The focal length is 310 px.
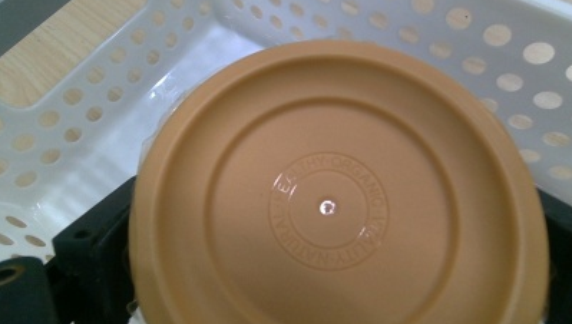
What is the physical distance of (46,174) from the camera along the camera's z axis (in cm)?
15.2

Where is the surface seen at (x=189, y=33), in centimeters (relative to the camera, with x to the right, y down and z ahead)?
(-5.6, -7.5, 18.1)

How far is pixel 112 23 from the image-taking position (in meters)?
0.203

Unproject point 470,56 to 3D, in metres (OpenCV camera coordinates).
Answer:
(0.071, -0.041, 0.118)

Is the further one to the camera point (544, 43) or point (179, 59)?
point (179, 59)

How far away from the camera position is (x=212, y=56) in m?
0.185

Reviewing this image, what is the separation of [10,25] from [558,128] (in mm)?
208

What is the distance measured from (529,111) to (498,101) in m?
0.011

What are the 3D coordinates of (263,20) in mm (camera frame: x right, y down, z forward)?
(-13, -80, 175)

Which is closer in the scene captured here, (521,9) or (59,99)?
(521,9)

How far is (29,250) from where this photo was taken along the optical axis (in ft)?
0.411

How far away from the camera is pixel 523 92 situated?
0.116 meters

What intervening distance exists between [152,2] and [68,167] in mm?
93

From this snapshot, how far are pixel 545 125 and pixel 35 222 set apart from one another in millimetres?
226

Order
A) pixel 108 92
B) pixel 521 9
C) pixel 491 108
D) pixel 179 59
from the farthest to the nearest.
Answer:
pixel 179 59 → pixel 108 92 → pixel 491 108 → pixel 521 9

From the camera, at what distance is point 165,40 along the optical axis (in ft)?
0.559

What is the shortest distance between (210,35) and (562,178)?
0.195m

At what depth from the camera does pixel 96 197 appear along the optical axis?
0.158m

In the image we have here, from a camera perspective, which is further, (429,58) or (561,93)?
(429,58)

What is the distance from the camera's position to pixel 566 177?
0.131m

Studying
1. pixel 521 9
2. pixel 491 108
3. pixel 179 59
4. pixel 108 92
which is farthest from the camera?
pixel 179 59

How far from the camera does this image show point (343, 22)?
143 mm

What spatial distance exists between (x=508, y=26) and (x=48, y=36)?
0.252 meters
